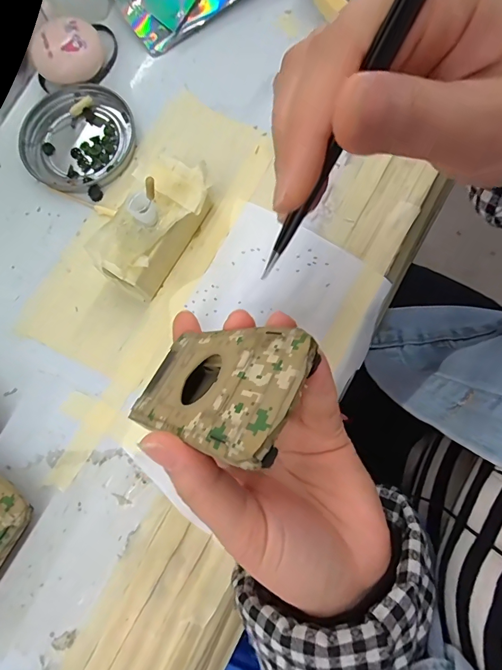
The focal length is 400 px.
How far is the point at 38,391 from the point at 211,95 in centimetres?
23.4

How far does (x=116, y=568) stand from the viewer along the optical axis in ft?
0.75

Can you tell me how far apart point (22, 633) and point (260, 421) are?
220 millimetres

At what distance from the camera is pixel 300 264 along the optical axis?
25.5 centimetres

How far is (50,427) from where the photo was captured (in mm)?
247

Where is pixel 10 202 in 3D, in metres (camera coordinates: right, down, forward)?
(-0.168, -0.093, 0.280)

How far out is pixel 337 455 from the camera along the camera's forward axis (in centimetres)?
19.0

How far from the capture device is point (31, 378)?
25.4 cm

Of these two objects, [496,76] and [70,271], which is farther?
[70,271]

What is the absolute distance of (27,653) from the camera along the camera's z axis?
225 millimetres

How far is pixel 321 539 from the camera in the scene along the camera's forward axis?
165mm

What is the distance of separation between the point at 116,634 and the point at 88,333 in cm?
17.1

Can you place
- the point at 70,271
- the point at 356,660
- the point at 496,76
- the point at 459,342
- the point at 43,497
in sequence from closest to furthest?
the point at 496,76 → the point at 356,660 → the point at 43,497 → the point at 70,271 → the point at 459,342

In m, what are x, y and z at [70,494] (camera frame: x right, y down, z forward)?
(-0.107, 0.095, 0.239)

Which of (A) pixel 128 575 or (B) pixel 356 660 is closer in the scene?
(B) pixel 356 660

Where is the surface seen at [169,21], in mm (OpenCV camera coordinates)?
(-59, -226, 289)

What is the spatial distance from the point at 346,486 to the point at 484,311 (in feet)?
1.04

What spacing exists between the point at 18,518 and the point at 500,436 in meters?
0.26

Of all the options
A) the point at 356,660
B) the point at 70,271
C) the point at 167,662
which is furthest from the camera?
the point at 70,271

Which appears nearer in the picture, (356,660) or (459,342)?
(356,660)

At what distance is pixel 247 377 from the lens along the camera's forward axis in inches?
5.52

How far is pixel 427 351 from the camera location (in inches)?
15.34

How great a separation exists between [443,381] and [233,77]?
0.26 m
